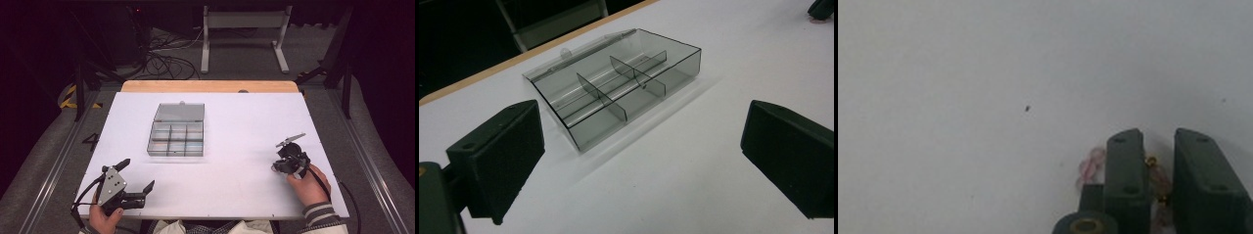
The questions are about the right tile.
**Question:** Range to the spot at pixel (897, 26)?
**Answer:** ~5.2 inches

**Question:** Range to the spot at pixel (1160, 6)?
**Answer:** ~4.7 inches

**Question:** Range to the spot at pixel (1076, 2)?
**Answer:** ~4.9 inches

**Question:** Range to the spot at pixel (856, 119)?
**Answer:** ~5.0 inches

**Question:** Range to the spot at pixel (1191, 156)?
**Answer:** ~3.1 inches

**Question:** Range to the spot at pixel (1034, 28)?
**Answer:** ~4.9 inches

